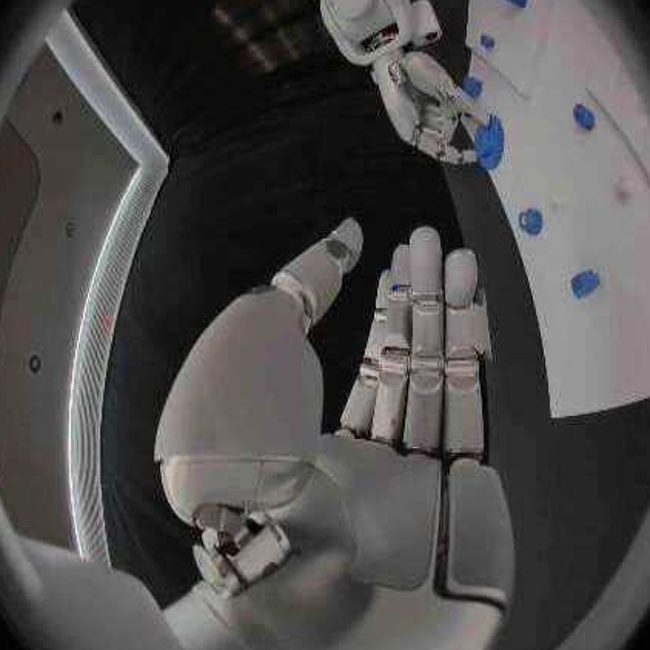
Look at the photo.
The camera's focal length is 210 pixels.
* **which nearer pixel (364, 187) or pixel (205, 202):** pixel (364, 187)
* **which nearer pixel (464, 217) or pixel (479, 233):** pixel (479, 233)
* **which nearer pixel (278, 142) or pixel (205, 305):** pixel (205, 305)
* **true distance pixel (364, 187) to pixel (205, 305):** 31 inches
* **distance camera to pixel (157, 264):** 43 inches
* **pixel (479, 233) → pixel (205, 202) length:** 54 inches
